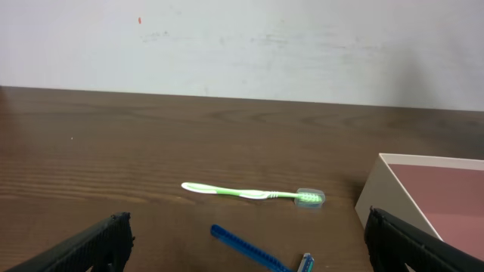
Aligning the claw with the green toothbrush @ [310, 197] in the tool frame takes 86mm right and 137mm down.
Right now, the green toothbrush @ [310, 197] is 240mm from the gripper tips.
